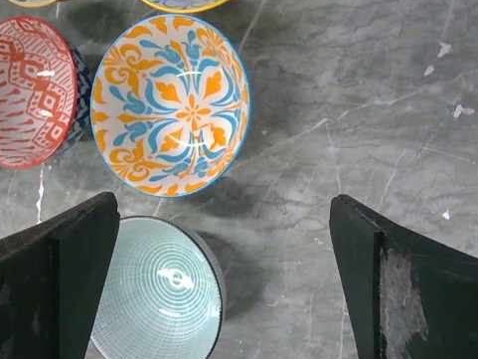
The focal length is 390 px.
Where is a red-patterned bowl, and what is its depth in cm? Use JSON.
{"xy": [28, 82], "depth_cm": 34.6}
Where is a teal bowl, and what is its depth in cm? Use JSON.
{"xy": [163, 300], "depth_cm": 30.7}
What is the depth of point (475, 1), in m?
0.244
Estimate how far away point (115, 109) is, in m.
0.289
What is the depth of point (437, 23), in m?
0.252
